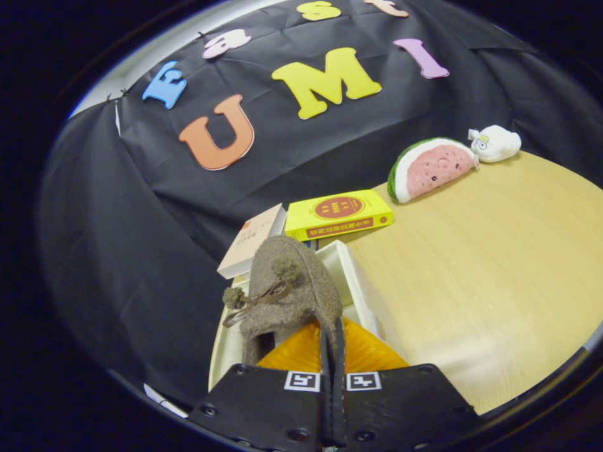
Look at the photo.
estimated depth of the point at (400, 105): 59.8 cm
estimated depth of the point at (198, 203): 88.3 cm
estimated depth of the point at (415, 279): 29.5 cm
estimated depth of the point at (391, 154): 71.5 cm
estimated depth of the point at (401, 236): 41.7 cm
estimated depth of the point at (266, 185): 82.7 cm
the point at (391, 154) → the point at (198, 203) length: 89.6 cm
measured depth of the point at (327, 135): 70.7 cm
